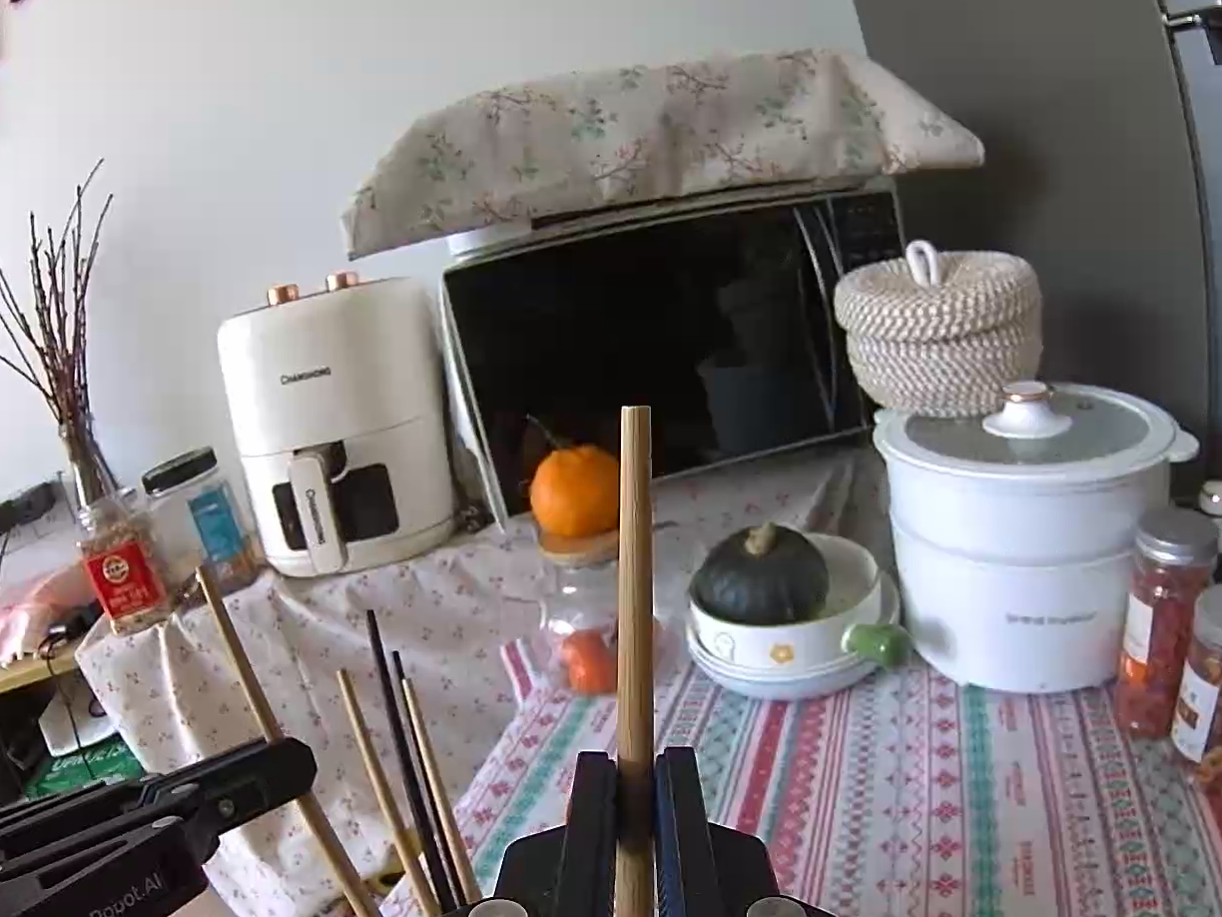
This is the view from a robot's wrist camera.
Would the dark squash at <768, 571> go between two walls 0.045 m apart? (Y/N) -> N
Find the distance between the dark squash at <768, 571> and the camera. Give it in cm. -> 54.9 cm
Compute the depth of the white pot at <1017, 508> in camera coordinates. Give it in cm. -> 42.0 cm
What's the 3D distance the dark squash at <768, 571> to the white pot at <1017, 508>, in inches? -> 7.7 in
